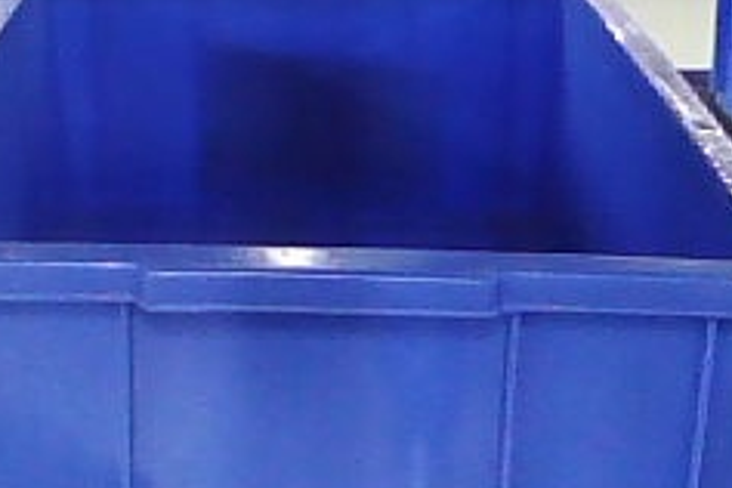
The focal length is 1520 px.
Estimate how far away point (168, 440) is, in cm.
54.9
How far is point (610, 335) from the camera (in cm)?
53.4
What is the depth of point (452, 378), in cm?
54.1
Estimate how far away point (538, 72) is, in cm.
96.1
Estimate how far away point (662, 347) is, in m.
0.53
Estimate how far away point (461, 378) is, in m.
0.54
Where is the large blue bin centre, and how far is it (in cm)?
(202, 294), 51.0 cm
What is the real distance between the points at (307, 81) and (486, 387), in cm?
45.2
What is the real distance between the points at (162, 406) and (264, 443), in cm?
3.9
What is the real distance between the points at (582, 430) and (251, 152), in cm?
46.4
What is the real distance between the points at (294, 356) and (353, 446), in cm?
4.1
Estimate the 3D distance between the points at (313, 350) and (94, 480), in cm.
9.6
